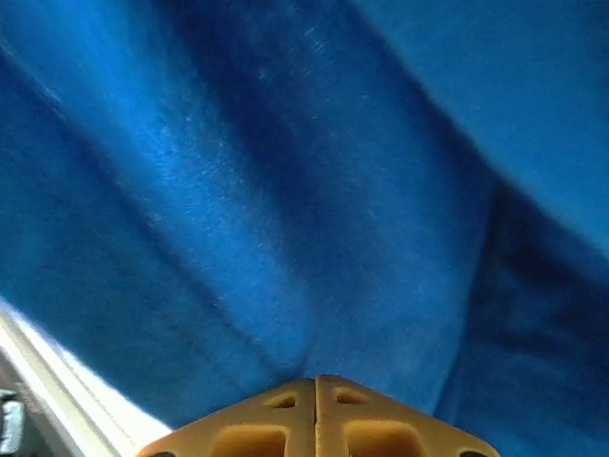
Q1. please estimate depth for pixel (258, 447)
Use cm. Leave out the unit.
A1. 7.3

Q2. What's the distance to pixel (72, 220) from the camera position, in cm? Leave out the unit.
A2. 7.2

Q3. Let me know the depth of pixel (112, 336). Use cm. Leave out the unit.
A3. 7.6

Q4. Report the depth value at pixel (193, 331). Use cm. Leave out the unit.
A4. 8.2

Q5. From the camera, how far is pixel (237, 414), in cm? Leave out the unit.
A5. 7.5

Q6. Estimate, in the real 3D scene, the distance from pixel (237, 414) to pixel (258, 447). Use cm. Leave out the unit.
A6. 0.6

